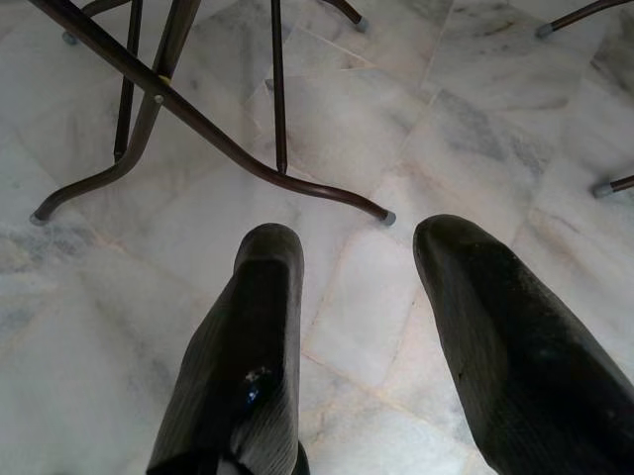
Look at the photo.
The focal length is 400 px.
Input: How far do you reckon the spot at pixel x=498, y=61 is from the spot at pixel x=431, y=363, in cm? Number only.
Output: 68.5
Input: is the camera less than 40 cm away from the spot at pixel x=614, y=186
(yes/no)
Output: No
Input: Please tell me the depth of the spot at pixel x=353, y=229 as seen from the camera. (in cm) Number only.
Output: 74.7
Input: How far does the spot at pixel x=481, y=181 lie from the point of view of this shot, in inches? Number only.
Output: 31.5
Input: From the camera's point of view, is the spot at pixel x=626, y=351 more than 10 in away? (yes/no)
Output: Yes
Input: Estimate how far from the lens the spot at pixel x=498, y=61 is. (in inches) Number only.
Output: 35.4
